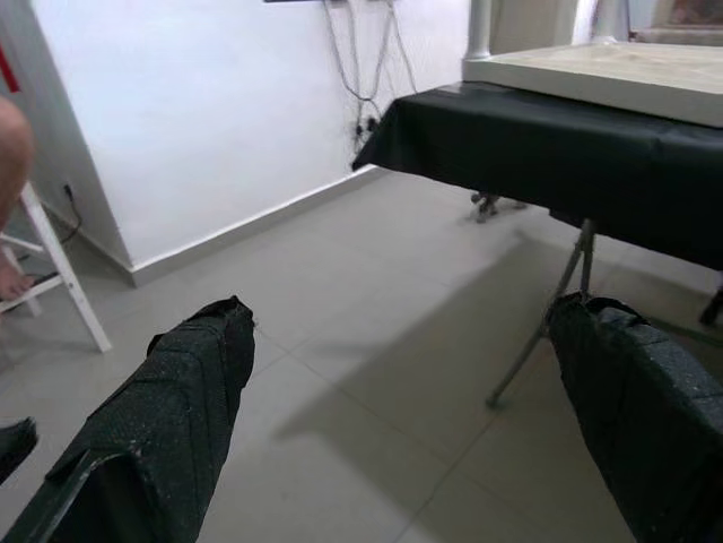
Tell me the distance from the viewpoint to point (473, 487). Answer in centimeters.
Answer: 82.2 centimeters.
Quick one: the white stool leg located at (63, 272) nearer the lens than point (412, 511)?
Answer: No.
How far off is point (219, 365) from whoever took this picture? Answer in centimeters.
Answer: 8.2 centimeters.
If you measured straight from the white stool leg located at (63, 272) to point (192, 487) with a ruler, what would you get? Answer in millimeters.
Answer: 1241 millimeters.
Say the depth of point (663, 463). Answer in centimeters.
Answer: 6.8 centimeters.
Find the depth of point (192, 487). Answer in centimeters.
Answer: 7.0 centimeters.
